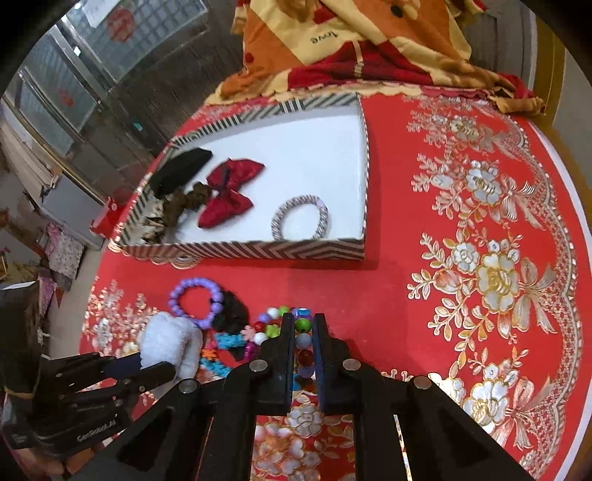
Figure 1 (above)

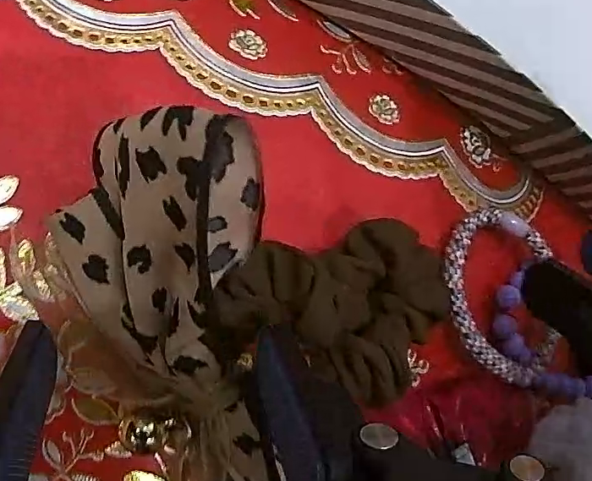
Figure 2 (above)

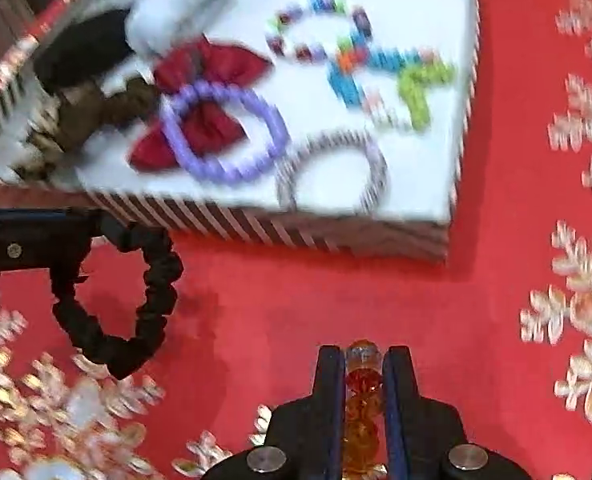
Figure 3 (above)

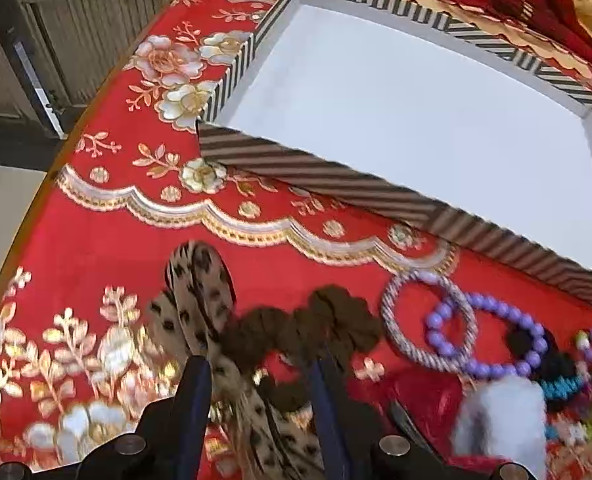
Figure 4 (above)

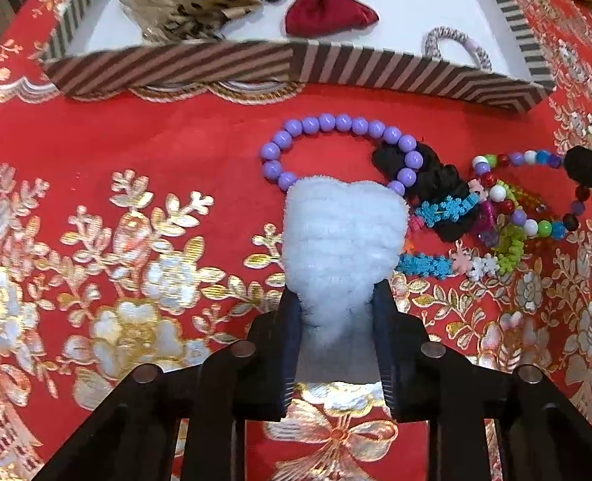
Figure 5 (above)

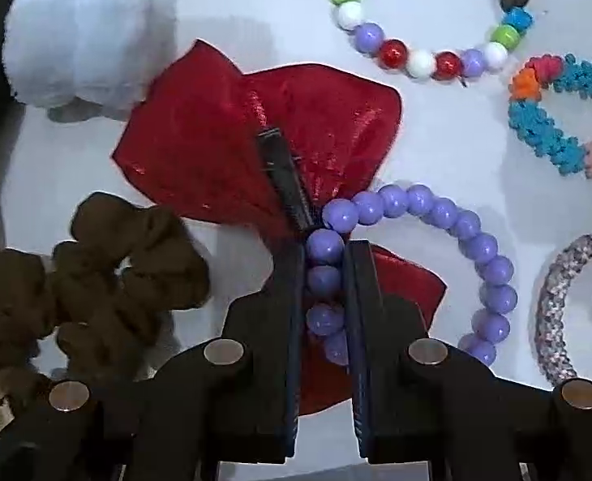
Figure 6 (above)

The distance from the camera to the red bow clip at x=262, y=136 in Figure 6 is 12.7 centimeters.
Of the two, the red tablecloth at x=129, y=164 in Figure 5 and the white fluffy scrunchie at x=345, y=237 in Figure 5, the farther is the red tablecloth.
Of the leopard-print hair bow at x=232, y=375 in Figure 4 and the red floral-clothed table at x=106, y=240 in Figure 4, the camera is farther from the red floral-clothed table.
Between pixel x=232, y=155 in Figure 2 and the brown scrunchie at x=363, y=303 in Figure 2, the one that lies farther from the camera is the brown scrunchie at x=363, y=303 in Figure 2.
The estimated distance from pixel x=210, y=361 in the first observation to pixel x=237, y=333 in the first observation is 4.5 centimeters.
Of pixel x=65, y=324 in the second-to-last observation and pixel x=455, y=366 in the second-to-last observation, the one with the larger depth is pixel x=65, y=324 in the second-to-last observation.
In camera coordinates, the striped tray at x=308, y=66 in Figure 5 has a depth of 15.1 centimeters.
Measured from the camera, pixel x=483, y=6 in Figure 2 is 20.5 centimeters away.
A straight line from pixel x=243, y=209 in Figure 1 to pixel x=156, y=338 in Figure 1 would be 15.4 centimeters long.
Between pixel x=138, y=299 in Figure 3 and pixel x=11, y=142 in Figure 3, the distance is 20.0 centimeters.
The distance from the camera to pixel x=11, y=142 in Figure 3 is 33.1 centimeters.
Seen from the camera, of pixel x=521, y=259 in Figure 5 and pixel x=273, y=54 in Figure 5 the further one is pixel x=521, y=259 in Figure 5.
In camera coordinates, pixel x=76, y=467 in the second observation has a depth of 12.5 centimeters.
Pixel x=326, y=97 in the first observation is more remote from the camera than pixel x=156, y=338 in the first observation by 8.4 centimeters.
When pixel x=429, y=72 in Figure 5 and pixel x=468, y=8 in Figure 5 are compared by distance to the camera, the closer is pixel x=429, y=72 in Figure 5.
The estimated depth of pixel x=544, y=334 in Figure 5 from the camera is 16.2 centimeters.
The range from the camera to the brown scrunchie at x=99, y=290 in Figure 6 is 12.6 centimeters.
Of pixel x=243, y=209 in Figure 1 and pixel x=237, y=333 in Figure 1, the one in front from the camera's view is pixel x=237, y=333 in Figure 1.
